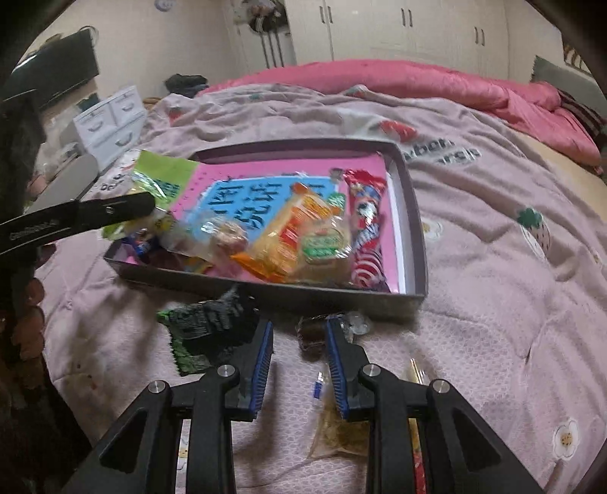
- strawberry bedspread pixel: (493, 243)
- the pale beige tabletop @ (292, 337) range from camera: No pale beige tabletop in this image
